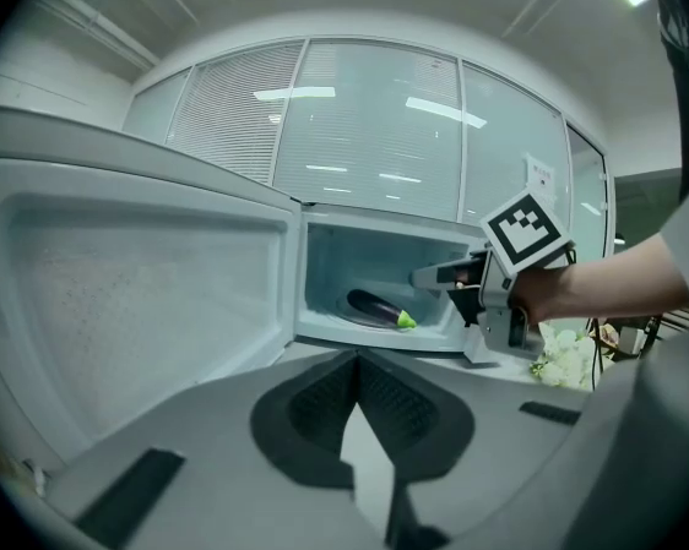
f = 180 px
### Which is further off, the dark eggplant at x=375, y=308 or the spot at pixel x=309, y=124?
the spot at pixel x=309, y=124

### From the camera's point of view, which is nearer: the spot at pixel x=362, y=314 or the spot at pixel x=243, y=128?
the spot at pixel x=362, y=314

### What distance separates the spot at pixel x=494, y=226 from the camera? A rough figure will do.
14cm

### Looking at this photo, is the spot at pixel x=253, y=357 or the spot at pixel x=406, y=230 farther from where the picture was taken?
the spot at pixel x=406, y=230

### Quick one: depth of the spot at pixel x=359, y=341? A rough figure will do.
32cm

